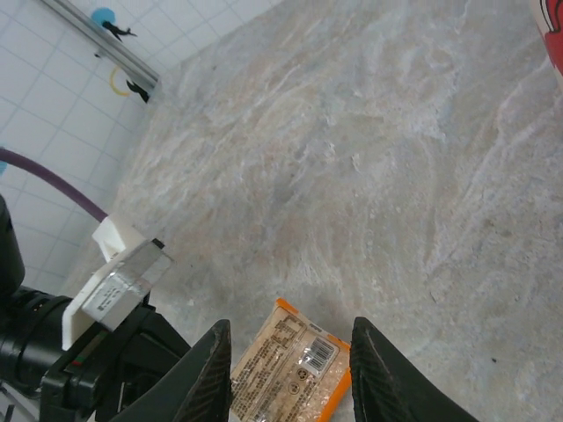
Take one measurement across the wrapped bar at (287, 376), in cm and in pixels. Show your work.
Actual size ≈ 7.2 cm
Edge pixels: (246, 350), (336, 407)
Apparent size = sqrt((336 - 246)^2 + (407 - 350)^2) = 107 px
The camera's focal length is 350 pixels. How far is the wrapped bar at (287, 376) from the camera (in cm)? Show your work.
Distance from the camera = focal length * actual size / apparent size = 350 * 7.2 / 107 = 23.6 cm
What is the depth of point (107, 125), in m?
0.82
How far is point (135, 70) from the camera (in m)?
0.86
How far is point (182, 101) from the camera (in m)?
0.69
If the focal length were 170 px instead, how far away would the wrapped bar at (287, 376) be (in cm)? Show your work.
Distance from the camera = focal length * actual size / apparent size = 170 * 7.2 / 107 = 11.4 cm
